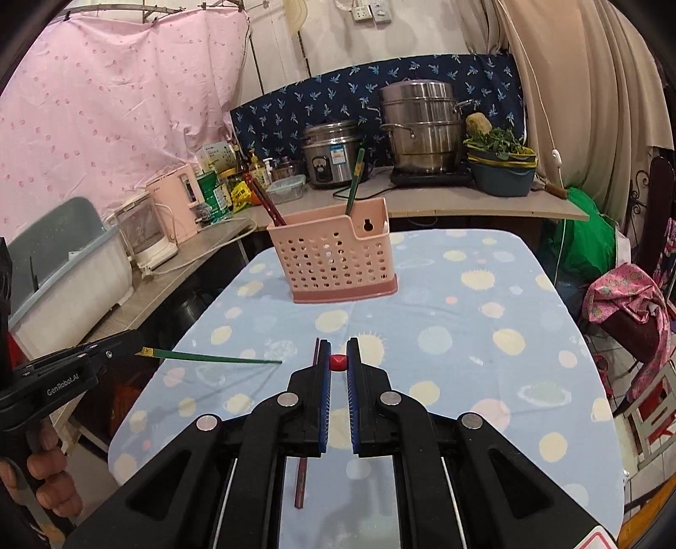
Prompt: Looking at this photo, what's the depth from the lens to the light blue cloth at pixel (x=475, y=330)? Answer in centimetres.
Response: 31.6 cm

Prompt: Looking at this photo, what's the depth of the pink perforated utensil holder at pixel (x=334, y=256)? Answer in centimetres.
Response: 40.1 cm

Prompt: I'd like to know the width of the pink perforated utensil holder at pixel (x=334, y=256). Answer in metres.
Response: 0.181 m

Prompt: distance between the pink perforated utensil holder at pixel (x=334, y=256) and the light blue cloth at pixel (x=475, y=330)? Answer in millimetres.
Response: 234 mm

